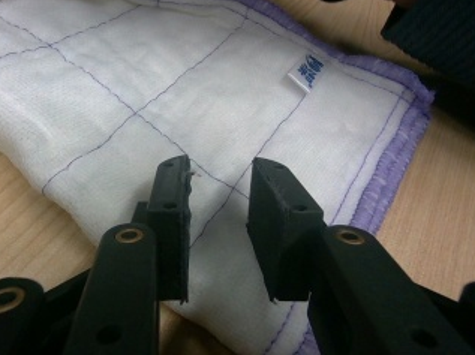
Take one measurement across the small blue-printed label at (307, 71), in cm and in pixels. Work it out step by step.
True span: about 1.2 cm
Endpoints: (298, 62), (315, 79)
Span in the image = sqrt((315 - 298)^2 + (79 - 62)^2) = 24 px
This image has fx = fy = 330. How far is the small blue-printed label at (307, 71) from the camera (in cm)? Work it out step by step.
Depth = focal length * true span / span in the image = 330 * 1.2 / 24 = 16.5 cm
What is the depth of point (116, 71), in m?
0.14
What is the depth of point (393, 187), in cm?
13.0
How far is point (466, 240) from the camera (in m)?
0.12
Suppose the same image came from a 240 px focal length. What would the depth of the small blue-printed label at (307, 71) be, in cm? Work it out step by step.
Depth = focal length * true span / span in the image = 240 * 1.2 / 24 = 12.0 cm
